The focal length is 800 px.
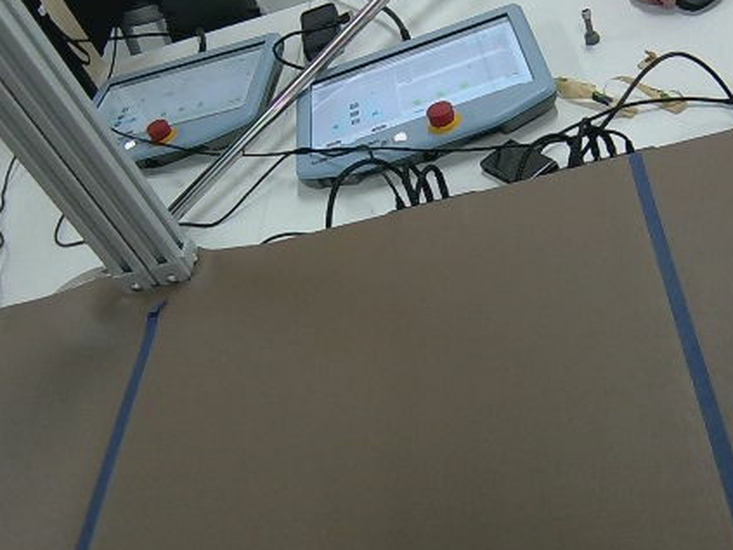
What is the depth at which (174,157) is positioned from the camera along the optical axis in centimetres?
103.5

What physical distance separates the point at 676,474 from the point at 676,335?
0.306ft

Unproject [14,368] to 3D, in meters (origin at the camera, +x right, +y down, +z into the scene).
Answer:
(-0.287, 0.076, 0.691)

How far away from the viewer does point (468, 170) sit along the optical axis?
0.823 m

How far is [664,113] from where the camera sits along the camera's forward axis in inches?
30.48

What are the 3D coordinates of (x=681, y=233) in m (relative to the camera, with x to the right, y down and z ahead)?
(0.214, -0.028, 0.527)

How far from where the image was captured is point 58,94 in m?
0.564

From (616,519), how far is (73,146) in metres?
0.440

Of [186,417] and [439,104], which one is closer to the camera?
[186,417]

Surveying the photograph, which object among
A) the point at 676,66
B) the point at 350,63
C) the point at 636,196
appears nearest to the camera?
the point at 636,196

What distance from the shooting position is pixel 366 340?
567mm

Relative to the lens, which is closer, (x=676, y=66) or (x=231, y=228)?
(x=676, y=66)

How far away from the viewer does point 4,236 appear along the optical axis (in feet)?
3.534

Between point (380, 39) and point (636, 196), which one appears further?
point (380, 39)

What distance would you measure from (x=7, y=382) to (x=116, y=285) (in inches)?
4.45

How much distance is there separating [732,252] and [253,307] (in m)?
0.353

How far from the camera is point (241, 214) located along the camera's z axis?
91.8cm

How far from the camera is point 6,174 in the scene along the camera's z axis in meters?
1.204

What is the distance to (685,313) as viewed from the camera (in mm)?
483

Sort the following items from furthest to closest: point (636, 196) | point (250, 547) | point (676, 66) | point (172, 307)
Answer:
point (676, 66) > point (172, 307) > point (636, 196) > point (250, 547)

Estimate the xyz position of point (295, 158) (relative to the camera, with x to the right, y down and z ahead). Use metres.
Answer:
(-0.083, -0.138, 0.956)

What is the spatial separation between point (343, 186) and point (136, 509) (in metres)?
0.443

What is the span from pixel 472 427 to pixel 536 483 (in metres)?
0.056
